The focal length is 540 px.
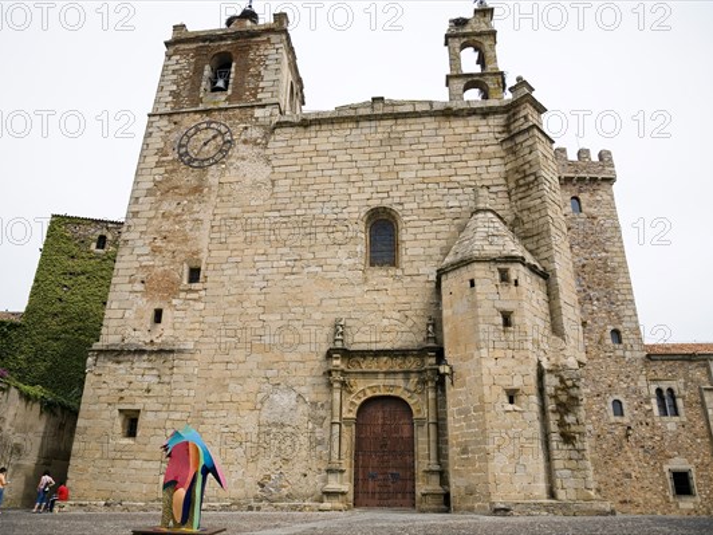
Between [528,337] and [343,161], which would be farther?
[343,161]

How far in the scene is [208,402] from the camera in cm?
1225

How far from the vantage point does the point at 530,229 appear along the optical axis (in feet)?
42.9

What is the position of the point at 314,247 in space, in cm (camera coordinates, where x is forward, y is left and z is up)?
(1361, 106, 51)

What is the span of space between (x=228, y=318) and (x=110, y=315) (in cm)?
302

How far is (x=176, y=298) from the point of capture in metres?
13.4

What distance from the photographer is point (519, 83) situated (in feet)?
47.7

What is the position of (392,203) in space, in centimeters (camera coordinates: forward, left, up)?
(1392, -91, 166)

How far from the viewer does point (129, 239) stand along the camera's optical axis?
46.7ft

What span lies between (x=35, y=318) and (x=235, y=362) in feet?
31.1

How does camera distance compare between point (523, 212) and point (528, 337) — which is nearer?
point (528, 337)

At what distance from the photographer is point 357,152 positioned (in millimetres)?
14641

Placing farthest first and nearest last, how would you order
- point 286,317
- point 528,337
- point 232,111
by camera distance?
1. point 232,111
2. point 286,317
3. point 528,337

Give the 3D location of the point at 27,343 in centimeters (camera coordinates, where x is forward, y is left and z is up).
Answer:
(1741, 1066, -247)

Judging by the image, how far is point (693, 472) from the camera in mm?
18365

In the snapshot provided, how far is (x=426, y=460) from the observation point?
11.1 meters

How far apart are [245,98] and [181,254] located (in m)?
5.24

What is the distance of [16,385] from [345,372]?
8.18 m

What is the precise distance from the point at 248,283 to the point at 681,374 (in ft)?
52.7

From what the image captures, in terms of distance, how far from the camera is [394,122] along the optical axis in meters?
14.9

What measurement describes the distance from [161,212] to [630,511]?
1743cm

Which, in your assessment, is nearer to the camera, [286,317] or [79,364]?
[286,317]

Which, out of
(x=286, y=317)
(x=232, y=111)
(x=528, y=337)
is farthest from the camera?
(x=232, y=111)
